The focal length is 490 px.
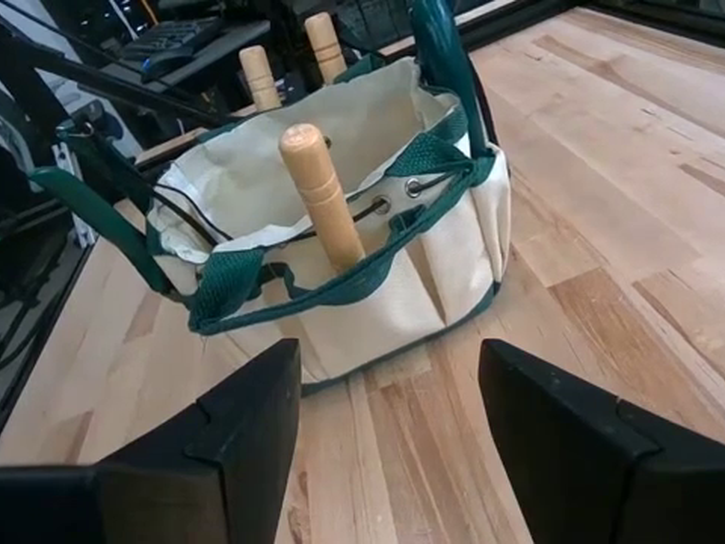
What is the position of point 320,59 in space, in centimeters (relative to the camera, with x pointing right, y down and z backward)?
(-2.7, -13.9, -31.8)

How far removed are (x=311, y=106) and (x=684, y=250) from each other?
0.255 m

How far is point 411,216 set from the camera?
22.3cm

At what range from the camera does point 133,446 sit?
0.200ft

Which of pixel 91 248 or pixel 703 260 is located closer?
pixel 703 260

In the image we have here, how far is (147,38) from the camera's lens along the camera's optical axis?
129.2cm

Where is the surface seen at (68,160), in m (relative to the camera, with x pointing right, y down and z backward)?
(-0.419, -0.158, -0.681)

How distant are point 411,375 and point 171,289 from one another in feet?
0.504

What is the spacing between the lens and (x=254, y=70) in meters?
0.316

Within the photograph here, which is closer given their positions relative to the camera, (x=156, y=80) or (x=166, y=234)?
(x=166, y=234)

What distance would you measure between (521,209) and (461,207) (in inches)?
6.44

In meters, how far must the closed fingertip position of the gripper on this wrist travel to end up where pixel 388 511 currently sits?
0.174

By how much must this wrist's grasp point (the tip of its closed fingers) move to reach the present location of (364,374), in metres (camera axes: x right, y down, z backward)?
(-0.007, 0.049, -0.213)

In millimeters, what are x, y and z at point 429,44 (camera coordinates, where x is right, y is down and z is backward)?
(35, -120, -257)

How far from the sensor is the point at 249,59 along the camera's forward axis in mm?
314

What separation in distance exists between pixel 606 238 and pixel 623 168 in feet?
0.279

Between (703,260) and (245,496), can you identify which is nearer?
(245,496)

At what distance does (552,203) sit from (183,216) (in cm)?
27.6

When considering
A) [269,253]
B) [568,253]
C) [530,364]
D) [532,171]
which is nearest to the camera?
[530,364]

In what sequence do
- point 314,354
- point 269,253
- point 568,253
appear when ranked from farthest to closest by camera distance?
point 568,253
point 314,354
point 269,253

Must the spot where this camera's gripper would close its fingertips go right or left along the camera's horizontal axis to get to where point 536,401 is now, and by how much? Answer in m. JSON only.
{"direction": "right", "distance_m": 0.020}

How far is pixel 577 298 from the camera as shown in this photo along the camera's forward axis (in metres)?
0.309

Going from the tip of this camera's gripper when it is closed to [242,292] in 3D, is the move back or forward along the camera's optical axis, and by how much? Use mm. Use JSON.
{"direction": "forward", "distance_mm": 122}

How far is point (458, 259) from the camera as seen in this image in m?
0.271

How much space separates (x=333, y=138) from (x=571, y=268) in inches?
7.22

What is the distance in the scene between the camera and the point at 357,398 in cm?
30.9

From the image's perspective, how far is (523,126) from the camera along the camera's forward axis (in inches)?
19.25
